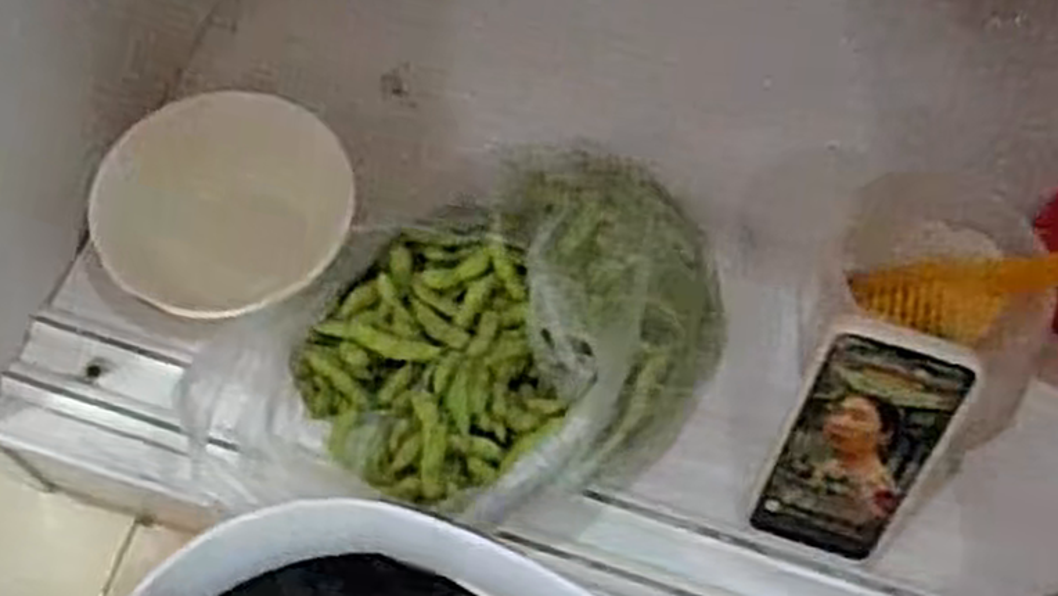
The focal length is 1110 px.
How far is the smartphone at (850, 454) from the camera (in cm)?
59.2
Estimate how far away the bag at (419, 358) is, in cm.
63.7
